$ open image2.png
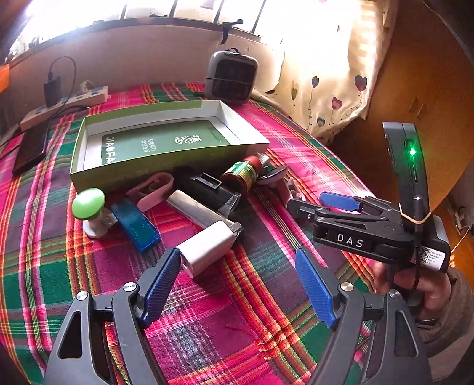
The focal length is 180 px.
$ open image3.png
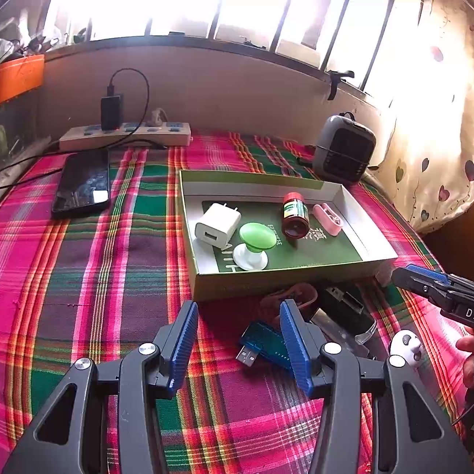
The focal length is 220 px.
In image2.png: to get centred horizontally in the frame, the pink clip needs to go right.
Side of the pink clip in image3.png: right.
